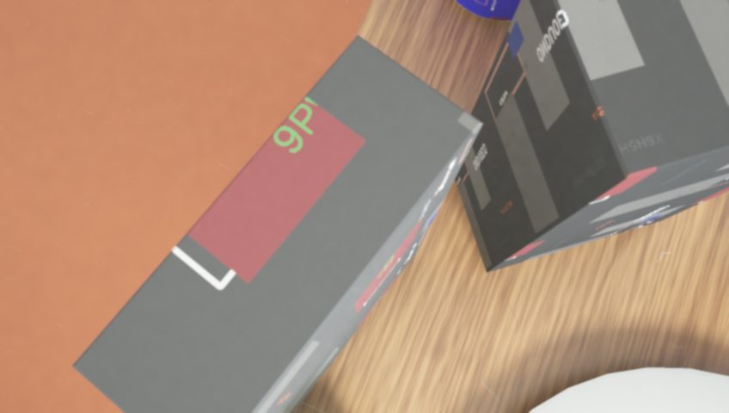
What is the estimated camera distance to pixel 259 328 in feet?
0.426

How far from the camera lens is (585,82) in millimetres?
157

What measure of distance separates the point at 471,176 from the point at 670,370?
0.436 ft

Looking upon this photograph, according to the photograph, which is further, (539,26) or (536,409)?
(536,409)

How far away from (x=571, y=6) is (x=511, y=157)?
0.077 metres

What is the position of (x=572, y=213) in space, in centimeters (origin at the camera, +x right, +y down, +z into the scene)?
(6.4, 0.2, 18.8)

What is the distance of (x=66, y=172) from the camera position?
4.180 ft

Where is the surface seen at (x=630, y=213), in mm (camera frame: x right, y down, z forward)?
(103, 3, 239)

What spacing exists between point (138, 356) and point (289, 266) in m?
0.036

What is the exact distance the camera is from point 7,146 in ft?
4.223

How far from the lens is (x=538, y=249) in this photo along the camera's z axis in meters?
0.273

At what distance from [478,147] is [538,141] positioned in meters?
0.072

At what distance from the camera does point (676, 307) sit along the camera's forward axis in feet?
1.043

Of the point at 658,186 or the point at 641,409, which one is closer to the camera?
the point at 658,186

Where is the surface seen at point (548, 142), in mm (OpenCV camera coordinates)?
(57, -20, 191)

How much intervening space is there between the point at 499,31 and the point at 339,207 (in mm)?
255

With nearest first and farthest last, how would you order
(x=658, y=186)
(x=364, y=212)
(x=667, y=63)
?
(x=364, y=212) < (x=667, y=63) < (x=658, y=186)

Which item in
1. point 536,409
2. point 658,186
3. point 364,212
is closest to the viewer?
point 364,212

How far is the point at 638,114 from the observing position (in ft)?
0.503

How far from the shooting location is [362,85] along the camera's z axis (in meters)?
0.143

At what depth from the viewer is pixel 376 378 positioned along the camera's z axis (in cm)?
31.0

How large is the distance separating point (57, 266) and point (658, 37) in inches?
50.51
